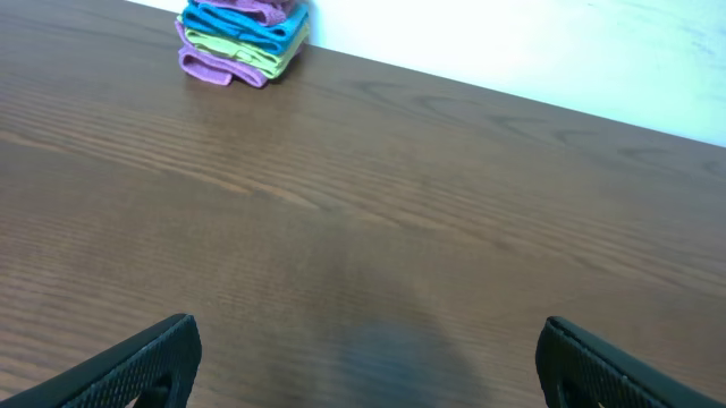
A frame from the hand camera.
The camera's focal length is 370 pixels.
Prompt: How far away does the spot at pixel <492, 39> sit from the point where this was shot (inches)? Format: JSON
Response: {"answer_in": 22.2}

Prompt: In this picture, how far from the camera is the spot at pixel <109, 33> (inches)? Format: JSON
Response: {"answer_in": 18.9}

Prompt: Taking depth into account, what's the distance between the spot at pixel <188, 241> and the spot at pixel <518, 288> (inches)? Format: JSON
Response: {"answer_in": 10.4}

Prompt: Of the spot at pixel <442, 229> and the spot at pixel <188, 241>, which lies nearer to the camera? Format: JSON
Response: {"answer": "spot at pixel <188, 241>"}

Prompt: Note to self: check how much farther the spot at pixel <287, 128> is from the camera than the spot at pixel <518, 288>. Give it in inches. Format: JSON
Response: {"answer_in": 3.9}

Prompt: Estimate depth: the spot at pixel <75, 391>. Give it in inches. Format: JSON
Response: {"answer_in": 2.3}

